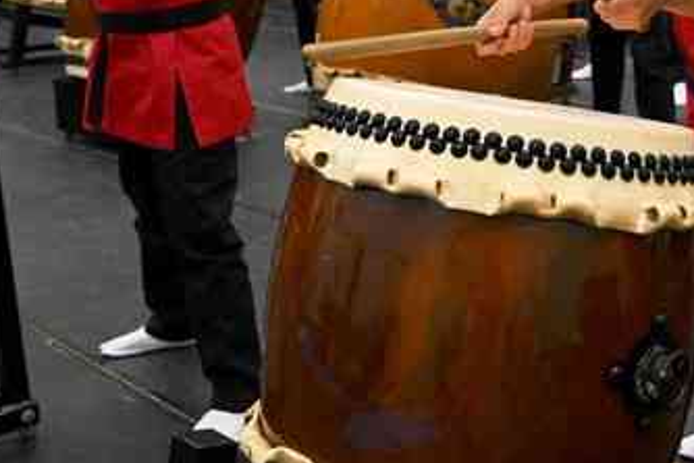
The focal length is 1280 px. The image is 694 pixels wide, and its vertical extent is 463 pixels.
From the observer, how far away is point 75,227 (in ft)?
11.2

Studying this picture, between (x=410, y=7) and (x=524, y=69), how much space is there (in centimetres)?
29

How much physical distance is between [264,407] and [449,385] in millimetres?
241

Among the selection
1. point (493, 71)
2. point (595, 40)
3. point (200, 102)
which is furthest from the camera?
point (595, 40)

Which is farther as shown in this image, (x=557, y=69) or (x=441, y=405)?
(x=557, y=69)

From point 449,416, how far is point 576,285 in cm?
15

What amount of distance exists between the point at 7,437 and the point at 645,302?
1.44m

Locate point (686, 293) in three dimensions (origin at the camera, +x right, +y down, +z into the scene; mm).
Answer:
(306, 56, 1143)

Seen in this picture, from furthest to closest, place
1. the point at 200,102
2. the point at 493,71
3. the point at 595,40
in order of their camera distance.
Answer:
1. the point at 595,40
2. the point at 493,71
3. the point at 200,102

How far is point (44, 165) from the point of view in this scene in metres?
4.10

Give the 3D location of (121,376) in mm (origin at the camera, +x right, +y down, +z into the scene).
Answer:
(-420, 269, 2470)

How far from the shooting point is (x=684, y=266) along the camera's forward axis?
1132mm

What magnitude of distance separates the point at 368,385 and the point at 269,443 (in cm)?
17

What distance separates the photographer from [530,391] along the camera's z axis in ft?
3.51

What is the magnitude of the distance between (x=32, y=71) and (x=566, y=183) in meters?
4.98

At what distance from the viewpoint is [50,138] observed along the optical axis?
4.48 metres

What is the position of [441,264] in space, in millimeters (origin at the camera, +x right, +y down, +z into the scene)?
(78, 27, 1058)

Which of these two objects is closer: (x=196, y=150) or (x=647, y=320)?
(x=647, y=320)

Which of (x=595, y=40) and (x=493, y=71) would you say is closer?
(x=493, y=71)

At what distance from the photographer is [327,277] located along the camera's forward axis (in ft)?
3.67

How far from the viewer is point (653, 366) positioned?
1.12 meters

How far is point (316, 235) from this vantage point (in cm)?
113

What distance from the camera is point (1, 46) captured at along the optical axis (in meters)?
6.41
